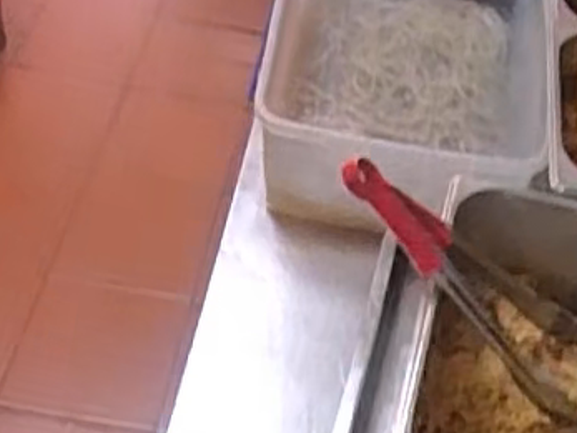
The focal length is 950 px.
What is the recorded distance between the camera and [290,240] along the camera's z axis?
1.04 metres

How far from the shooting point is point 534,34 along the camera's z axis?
1234 millimetres

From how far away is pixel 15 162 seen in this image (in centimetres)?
241.8

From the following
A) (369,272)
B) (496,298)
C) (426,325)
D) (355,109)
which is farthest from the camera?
(355,109)

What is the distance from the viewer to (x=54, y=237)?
224.6 cm

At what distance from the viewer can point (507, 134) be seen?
1111mm

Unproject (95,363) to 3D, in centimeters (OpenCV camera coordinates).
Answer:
(-38.4, 29.3, 190.0)

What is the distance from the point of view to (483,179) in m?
0.89

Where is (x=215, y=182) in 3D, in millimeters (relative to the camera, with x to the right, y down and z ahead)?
(-159, -74, 2071)

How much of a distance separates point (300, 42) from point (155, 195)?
0.97 meters

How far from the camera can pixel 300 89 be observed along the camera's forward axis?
1091 millimetres

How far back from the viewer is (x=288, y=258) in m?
1.02

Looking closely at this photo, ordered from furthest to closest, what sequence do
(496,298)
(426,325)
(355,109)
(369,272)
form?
(355,109) → (369,272) → (496,298) → (426,325)

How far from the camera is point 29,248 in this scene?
7.269 feet

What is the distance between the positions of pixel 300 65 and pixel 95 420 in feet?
2.91

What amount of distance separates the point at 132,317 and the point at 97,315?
0.09m

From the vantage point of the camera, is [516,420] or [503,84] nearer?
[516,420]

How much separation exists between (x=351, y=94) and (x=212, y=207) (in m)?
0.94

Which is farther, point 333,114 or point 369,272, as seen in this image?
point 333,114

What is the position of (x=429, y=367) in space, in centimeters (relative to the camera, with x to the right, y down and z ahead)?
(12.4, 13.2, 83.1)

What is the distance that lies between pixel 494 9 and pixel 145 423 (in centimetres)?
99.5

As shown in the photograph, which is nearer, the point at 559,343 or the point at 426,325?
the point at 426,325

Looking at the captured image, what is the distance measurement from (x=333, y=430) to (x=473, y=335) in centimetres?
14.9
